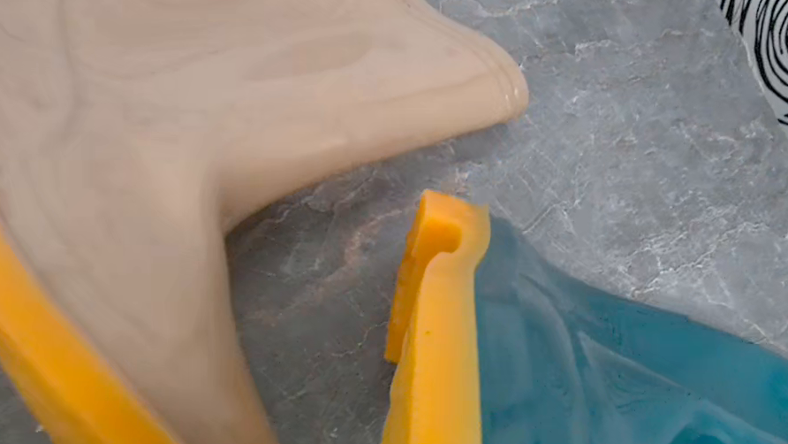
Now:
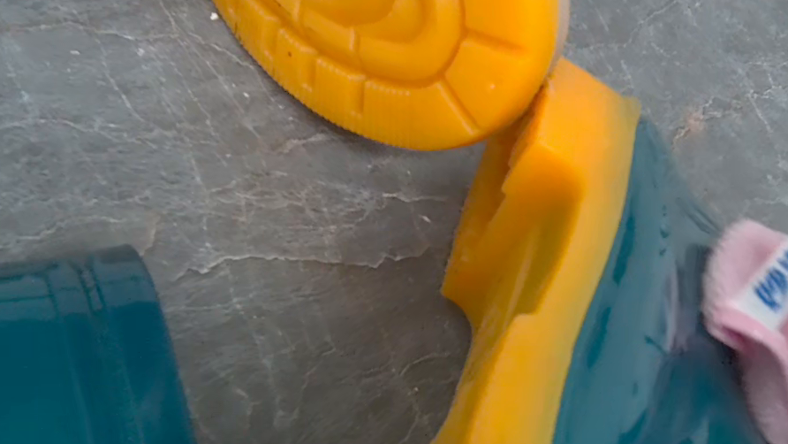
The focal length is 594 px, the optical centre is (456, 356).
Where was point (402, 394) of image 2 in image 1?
out of view
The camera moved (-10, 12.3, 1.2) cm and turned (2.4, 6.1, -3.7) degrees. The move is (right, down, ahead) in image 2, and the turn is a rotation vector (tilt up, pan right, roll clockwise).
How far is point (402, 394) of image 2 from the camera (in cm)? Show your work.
In image 1: out of view, so can't triangulate
Depth ≈ 17.2 cm
